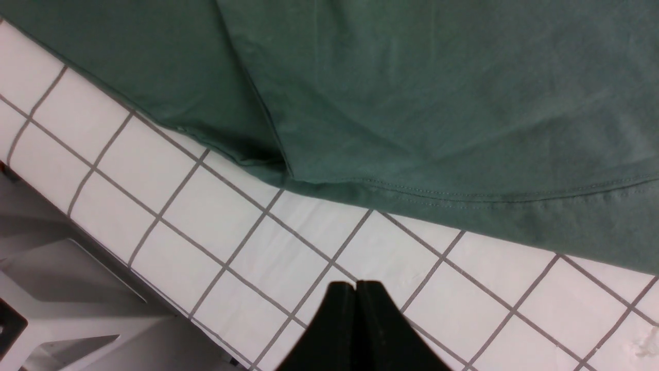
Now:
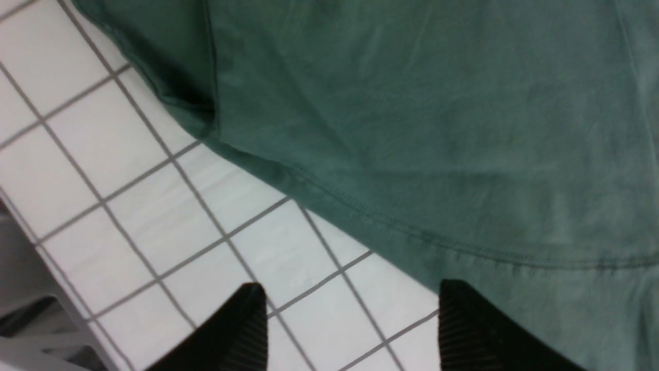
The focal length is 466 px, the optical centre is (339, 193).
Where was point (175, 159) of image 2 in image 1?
[268, 211]
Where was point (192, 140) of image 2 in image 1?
[276, 190]
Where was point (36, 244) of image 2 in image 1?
[189, 318]
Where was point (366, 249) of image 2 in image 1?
[457, 230]
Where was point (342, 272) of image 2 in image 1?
[443, 259]
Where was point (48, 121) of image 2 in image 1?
[163, 216]
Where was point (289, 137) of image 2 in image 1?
[351, 157]
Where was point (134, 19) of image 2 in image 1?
[202, 113]
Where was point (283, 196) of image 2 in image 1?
[365, 210]
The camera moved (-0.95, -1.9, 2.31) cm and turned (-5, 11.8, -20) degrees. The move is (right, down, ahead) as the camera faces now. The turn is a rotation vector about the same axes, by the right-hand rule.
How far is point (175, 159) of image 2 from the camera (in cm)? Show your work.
In image 1: (268, 211)
Lens distortion: small
Without the rotation = (268, 211) rotated by (5, -11.8, 20) degrees = (172, 127)
Shift in y = 127 - 159 = -32 px
Pixels from centre = 127 - 193 = -66 px
Depth = (focal length * move down - pixels from centre * move ahead) / shift = (466 * (-1.9) - (-66) * 2.31) / (-32) = (-885.4 - (-152.46)) / (-32) = -732.94 / (-32) = 22.9 cm
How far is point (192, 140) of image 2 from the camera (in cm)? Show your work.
In image 1: (276, 190)
Lens distortion: small
Without the rotation = (276, 190) rotated by (5, -11.8, 20) degrees = (188, 109)
Shift in y = 109 - 140 = -31 px
Pixels from centre = 109 - 193 = -84 px
Depth = (focal length * move down - pixels from centre * move ahead) / shift = (466 * (-1.9) - (-84) * 2.31) / (-31) = (-885.4 - (-194.04)) / (-31) = -691.36 / (-31) = 22.3 cm
